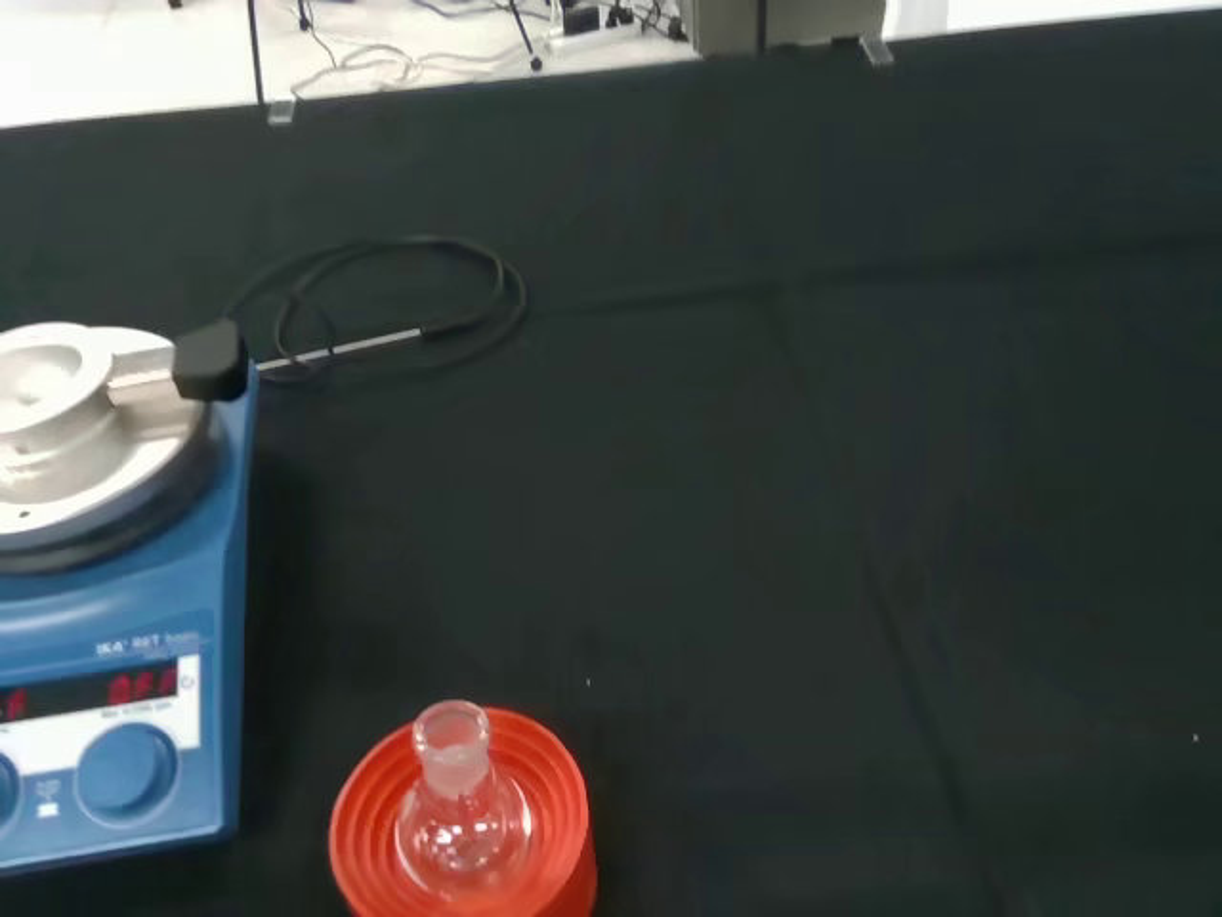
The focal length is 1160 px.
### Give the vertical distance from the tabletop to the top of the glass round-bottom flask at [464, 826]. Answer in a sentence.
The top of the glass round-bottom flask at [464, 826] is 9.3 cm above the tabletop.

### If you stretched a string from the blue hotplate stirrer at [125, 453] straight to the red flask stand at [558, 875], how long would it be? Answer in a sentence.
The direct distance between the blue hotplate stirrer at [125, 453] and the red flask stand at [558, 875] works out to 27.1 cm.

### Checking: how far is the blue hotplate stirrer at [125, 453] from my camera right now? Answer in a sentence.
The depth of the blue hotplate stirrer at [125, 453] is 52.2 cm.

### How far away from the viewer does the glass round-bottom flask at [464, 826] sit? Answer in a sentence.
Along the camera's viewing axis, the glass round-bottom flask at [464, 826] is 42.1 cm out.

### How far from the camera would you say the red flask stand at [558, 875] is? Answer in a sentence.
In this image, the depth of the red flask stand at [558, 875] is roughly 41.2 cm.

